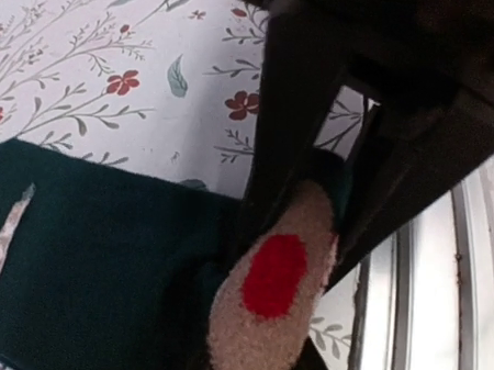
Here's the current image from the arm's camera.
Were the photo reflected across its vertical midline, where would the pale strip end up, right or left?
right

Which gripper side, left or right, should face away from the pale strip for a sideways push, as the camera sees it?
right

